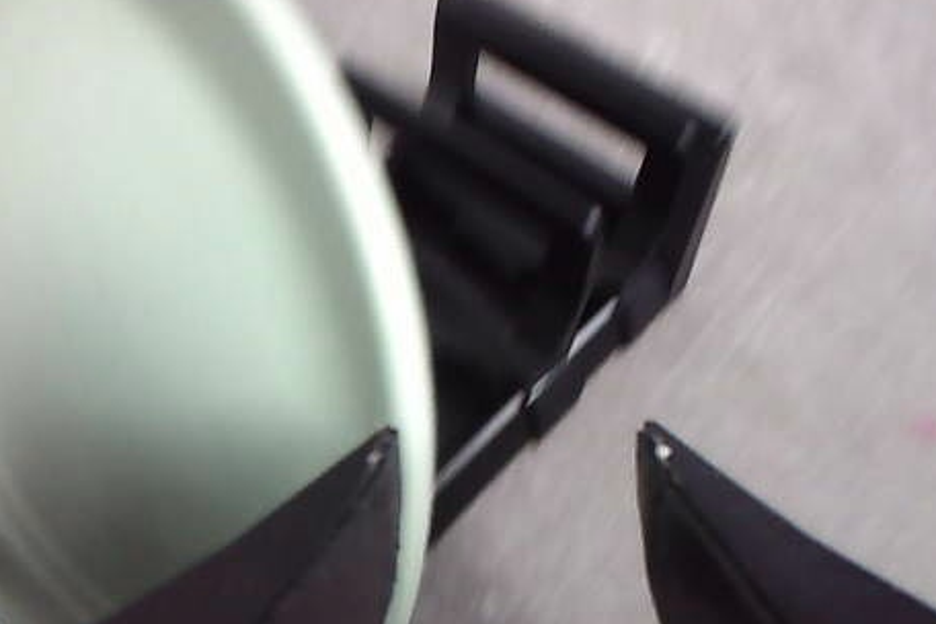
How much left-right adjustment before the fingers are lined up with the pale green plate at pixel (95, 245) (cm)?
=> I'd say 9.0 cm left.
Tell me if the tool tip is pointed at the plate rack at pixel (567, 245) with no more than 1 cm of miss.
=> No
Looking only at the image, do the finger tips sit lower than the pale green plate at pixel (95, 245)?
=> Yes.
